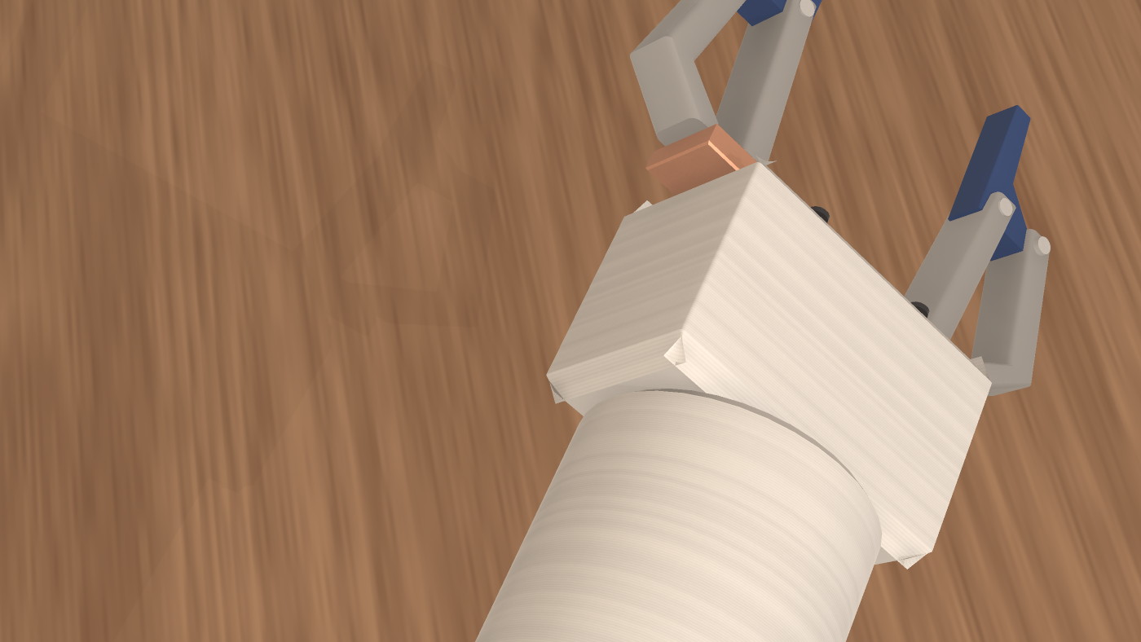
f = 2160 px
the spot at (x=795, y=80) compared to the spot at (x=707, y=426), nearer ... the spot at (x=707, y=426)
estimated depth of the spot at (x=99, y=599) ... 68.0 centimeters
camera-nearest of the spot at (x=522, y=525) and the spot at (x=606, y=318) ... the spot at (x=606, y=318)
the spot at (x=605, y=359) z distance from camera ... 44.9 centimeters
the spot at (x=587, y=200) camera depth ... 76.8 centimeters
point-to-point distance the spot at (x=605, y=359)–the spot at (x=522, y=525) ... 25.3 centimeters
